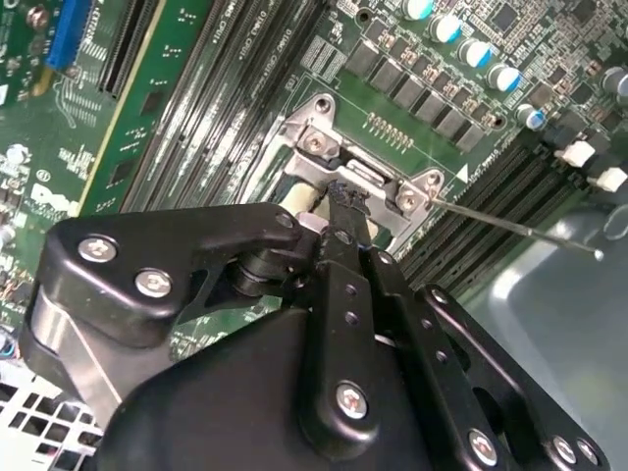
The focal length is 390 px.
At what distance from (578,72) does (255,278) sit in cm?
13.8

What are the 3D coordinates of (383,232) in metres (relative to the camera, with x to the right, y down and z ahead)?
(0.031, -0.001, 0.172)

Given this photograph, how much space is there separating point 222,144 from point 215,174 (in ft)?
0.043

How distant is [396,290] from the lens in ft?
0.358

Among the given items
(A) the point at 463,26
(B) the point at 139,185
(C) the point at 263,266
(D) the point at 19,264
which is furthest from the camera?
(D) the point at 19,264

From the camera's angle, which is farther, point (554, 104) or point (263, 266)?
point (554, 104)

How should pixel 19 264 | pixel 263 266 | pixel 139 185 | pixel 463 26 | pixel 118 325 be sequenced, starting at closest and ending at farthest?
pixel 118 325, pixel 263 266, pixel 463 26, pixel 139 185, pixel 19 264

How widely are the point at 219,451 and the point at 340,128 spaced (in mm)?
124

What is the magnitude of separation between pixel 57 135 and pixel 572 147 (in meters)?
0.196

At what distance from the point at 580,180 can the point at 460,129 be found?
5.2cm

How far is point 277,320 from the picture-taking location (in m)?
0.081

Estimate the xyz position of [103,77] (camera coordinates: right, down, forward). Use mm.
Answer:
(-72, -54, 133)

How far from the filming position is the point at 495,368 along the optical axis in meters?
0.099

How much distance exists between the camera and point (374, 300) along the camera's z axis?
0.109m

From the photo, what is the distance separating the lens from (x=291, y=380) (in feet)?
0.226

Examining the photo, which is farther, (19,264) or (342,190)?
(19,264)

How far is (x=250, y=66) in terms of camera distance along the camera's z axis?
0.454 feet

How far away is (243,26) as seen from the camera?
131 millimetres

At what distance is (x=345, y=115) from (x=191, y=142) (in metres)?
0.061

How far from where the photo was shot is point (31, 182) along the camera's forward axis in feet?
0.535

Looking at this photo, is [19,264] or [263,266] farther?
[19,264]

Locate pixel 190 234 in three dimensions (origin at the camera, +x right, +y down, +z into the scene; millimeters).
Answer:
(-27, 0, 87)

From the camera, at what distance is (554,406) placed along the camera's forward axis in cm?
9.2
